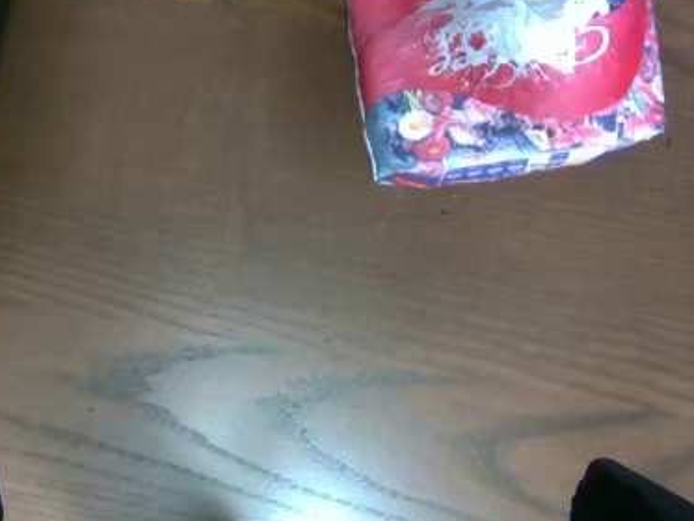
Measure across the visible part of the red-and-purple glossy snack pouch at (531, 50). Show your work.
Physical span: about 13.2 cm
Edges: (359, 69), (654, 37)
Span in pixels = sqrt((654 - 359)^2 + (69 - 37)^2) = 297 px
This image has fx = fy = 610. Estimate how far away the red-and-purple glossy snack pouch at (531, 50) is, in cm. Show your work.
Depth = focal length * physical span / span in pixels = 610 * 13.2 / 297 = 27.1 cm
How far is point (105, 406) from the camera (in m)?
0.348
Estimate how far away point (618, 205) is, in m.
0.324
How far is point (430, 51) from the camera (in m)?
0.266
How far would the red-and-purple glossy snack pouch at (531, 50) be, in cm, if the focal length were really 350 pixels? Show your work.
Depth = focal length * physical span / span in pixels = 350 * 13.2 / 297 = 15.6 cm
